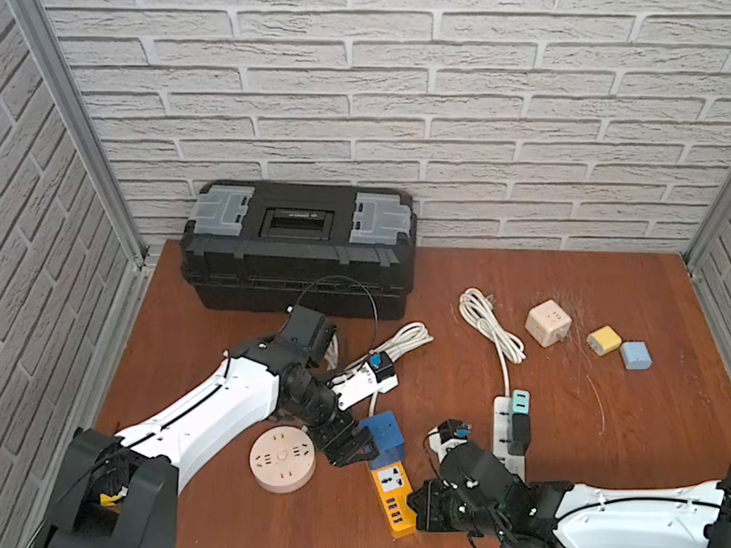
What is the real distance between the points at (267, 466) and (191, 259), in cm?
38.0
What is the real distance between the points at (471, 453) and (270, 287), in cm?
50.8
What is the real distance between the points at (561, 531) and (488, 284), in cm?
64.6
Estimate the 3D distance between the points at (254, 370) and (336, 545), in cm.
37.6
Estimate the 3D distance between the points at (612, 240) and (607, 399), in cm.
40.1
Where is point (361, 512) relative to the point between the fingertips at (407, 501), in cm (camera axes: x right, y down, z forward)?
-6.9, 2.5, 2.7
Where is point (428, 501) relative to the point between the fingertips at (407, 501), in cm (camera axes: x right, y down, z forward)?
2.3, -3.3, -10.3
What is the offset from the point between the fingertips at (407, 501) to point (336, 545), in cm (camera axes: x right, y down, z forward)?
-10.5, 6.4, -0.5
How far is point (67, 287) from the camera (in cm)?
101.3
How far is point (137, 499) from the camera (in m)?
0.448
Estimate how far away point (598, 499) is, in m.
0.599
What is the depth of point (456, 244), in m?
1.252
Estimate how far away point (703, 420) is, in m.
0.996
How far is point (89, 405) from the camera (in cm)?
105.7
